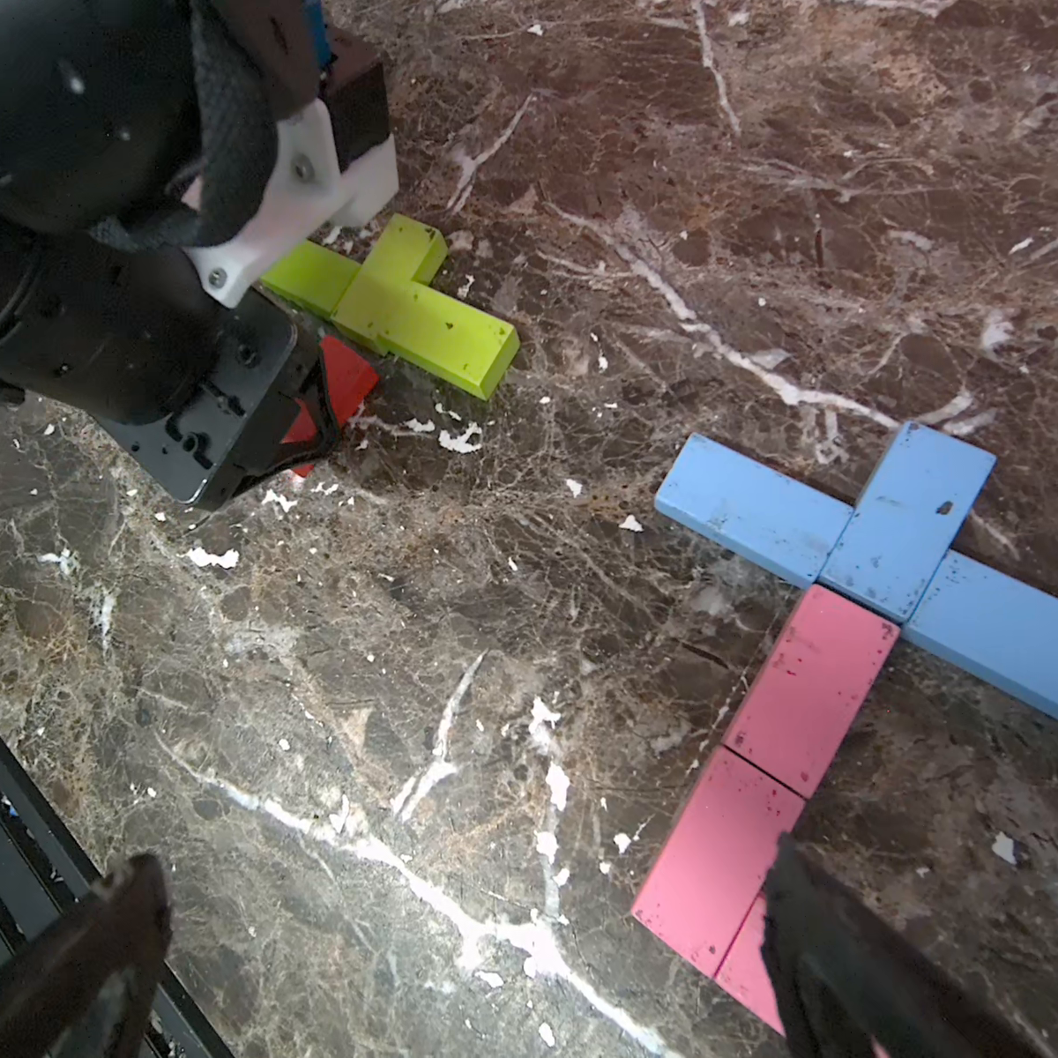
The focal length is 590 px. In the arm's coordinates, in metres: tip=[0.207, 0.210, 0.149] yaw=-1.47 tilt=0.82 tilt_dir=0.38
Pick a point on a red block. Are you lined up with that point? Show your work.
Red block: at (354, 380)
Spot straight below the gripper: (570, 807)
Gap right in the picture: about -0.093 m
Gap up in the picture: about 0.177 m
Picture right, in the arm's axes = (cos(yaw), sin(yaw)) = (cos(-1.47), sin(-1.47)) = (0.101, -0.995)
Picture up, in the arm's axes = (-sin(yaw), cos(yaw)) = (0.995, 0.101)
Move = gap right * picture right + gap up * picture up = -0.093 * (0.101, -0.995) + 0.177 * (0.995, 0.101) = (0.167, 0.110) m
Target = tip + move = (0.207, 0.210) + (0.167, 0.110) = (0.374, 0.320) m
Distance to move = sqrt(0.167^2 + 0.110^2) = 0.200 m
Lined up (within 0.02 m)? 0.200 >= 0.02, so no
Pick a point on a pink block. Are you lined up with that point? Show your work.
Pink block: at (818, 674)
Spot straight below the gripper: (570, 807)
Gap right in the picture: about 0.086 m
Gap up in the picture: about 0.043 m
Picture right, in the arm's axes = (cos(yaw), sin(yaw)) = (cos(-1.47), sin(-1.47)) = (0.101, -0.995)
Picture up, in the arm's axes = (-sin(yaw), cos(yaw)) = (0.995, 0.101)
Move = gap right * picture right + gap up * picture up = 0.086 * (0.101, -0.995) + 0.043 * (0.995, 0.101) = (0.051, -0.081) m
Target = tip + move = (0.207, 0.210) + (0.051, -0.081) = (0.258, 0.129) m
Distance to move = sqrt(0.051^2 + (-0.081)^2) = 0.096 m
Lined up (within 0.02 m)? 0.096 >= 0.02, so no
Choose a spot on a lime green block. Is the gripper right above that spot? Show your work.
Lime green block: at (313, 277)
Spot straight below the gripper: (570, 807)
Gap right in the picture: about -0.116 m
Gap up in the picture: about 0.234 m
Picture right, in the arm's axes = (cos(yaw), sin(yaw)) = (cos(-1.47), sin(-1.47)) = (0.101, -0.995)
Picture up, in the arm's axes = (-sin(yaw), cos(yaw)) = (0.995, 0.101)
Move = gap right * picture right + gap up * picture up = -0.116 * (0.101, -0.995) + 0.234 * (0.995, 0.101) = (0.221, 0.139) m
Target = tip + move = (0.207, 0.210) + (0.221, 0.139) = (0.428, 0.349) m
Distance to move = sqrt(0.221^2 + 0.139^2) = 0.261 m
Lined up (within 0.02 m)? 0.261 >= 0.02, so no
